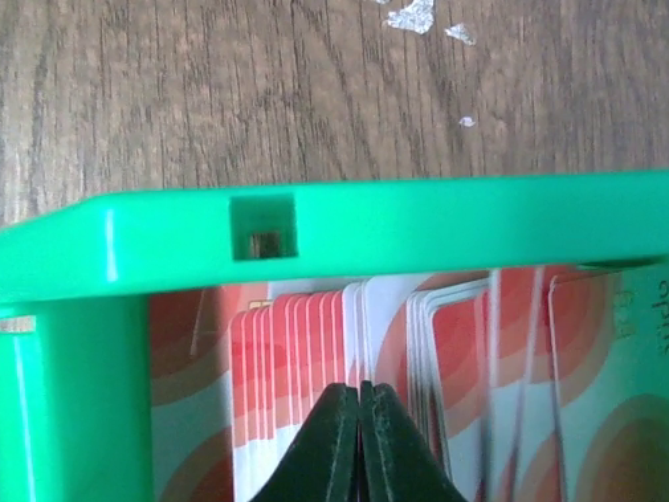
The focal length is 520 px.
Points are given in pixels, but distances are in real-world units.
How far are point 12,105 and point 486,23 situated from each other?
12.4 cm

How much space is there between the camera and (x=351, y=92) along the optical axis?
0.135m

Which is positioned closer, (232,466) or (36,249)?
(36,249)

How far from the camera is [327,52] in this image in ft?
0.439

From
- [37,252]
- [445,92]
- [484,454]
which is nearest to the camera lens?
[37,252]

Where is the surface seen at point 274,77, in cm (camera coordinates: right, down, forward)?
(-1.5, -4.5, 13.2)

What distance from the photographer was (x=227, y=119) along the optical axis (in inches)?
5.13

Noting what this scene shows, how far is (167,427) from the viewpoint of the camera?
0.119 meters

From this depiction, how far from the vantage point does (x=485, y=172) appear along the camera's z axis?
0.459 feet

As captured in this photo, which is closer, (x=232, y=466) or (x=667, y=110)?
(x=232, y=466)

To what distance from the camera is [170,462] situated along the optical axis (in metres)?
0.119

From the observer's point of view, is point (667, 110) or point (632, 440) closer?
point (632, 440)

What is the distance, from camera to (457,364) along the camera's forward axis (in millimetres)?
112

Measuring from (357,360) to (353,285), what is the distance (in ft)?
0.052

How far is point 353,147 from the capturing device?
0.442ft

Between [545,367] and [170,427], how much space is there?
0.086 metres

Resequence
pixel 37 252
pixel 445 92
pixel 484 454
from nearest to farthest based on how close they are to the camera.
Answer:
pixel 37 252
pixel 484 454
pixel 445 92

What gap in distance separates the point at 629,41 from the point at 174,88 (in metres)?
0.130

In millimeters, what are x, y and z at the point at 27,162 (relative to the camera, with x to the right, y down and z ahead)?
(-73, -21, 124)

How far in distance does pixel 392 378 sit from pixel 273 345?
0.026 meters

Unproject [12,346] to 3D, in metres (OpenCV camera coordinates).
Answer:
(-0.049, 0.015, 0.081)

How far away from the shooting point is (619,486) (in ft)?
0.409

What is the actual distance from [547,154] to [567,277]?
1.64 inches
